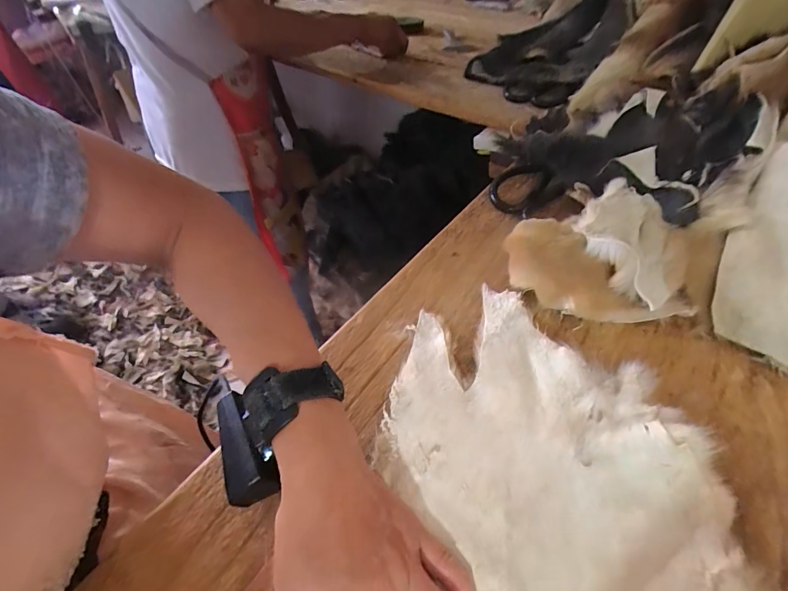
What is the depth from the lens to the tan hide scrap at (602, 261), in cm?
34.6
